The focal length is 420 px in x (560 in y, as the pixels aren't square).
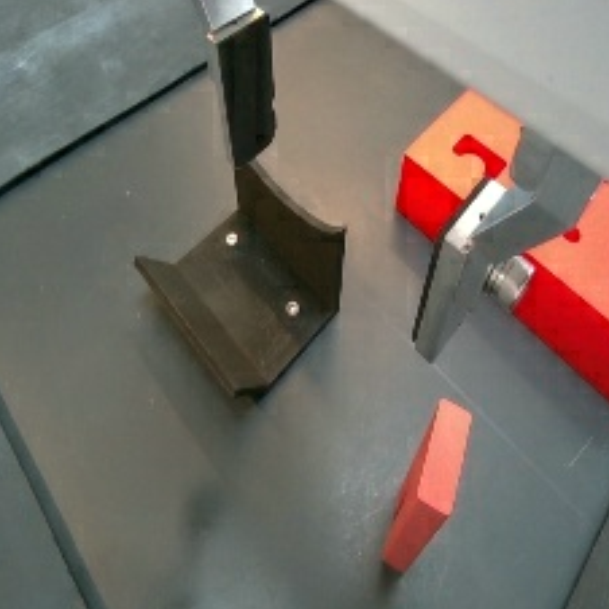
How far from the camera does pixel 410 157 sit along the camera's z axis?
0.352 m

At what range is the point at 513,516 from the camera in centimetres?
27.5

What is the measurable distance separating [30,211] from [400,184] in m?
0.343

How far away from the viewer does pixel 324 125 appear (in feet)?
1.470

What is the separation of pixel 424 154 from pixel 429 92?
153mm

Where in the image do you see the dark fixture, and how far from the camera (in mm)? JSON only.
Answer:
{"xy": [246, 300], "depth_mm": 342}

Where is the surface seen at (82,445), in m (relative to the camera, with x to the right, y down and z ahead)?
(-0.157, 0.075, 0.298)

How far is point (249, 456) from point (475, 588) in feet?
0.520

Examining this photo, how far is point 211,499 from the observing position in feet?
0.922

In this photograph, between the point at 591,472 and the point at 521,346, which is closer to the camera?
the point at 591,472

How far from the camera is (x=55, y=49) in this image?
418 mm

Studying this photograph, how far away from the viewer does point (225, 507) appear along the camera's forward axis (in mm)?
279

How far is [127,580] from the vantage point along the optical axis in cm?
26.0

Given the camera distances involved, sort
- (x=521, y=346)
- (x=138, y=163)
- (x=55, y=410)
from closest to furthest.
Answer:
(x=55, y=410)
(x=521, y=346)
(x=138, y=163)

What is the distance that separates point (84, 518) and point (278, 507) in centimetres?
12.7

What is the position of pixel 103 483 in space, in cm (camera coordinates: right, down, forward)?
(-13.6, 9.1, 28.6)

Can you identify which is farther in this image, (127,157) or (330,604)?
(127,157)

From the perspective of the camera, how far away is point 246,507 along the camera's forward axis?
27.9cm
